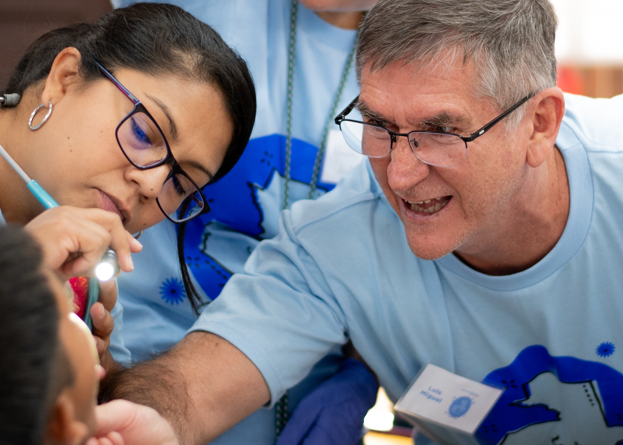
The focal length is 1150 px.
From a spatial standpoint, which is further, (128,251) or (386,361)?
(386,361)

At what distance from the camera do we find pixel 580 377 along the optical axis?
5.80 feet

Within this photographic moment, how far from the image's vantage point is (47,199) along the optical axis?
1.47 meters

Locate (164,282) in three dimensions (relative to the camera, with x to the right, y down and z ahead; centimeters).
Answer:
(-24, 10, 194)

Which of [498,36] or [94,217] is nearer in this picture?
[94,217]

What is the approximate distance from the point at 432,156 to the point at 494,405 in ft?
1.45

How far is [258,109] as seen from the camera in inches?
76.2

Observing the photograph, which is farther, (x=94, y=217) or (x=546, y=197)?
(x=546, y=197)

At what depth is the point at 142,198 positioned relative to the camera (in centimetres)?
153

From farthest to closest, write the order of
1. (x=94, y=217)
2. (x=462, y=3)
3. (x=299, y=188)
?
(x=299, y=188) > (x=462, y=3) > (x=94, y=217)

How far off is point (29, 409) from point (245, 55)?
3.51 feet

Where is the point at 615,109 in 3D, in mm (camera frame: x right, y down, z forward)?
(512, -190, 1894)

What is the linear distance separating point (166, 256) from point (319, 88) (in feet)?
1.27

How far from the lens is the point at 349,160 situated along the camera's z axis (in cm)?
199

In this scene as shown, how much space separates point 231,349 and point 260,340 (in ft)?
0.15

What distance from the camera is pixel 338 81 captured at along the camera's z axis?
1990mm

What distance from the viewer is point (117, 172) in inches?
59.5

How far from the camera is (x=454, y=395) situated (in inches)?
70.3

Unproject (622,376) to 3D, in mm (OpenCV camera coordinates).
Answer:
(485, 239, 1765)

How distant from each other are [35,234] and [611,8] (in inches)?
133

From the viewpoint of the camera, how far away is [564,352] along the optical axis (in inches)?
68.9

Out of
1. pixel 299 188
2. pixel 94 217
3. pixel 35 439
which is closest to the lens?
pixel 35 439

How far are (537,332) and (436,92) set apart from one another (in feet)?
1.38
